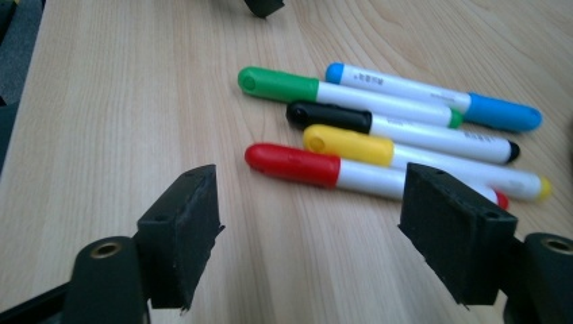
What is the longest measurement of the yellow cap at (333, 141) (centimetres)? Answer in a sentence.
The estimate for the length of the yellow cap at (333, 141) is 4.6 cm.

How wide does the hand have to open to take the yellow cap at (333, 141) (centimetres)? Answer in a sentence.
A gripper closing on the yellow cap at (333, 141) needs an opening of about 1.5 cm.

Need depth of the red-capped marker at (289, 164) from the camera. In centimetres, please. Answer in a sentence.
By my estimate, the red-capped marker at (289, 164) is 14.3 cm from the camera.

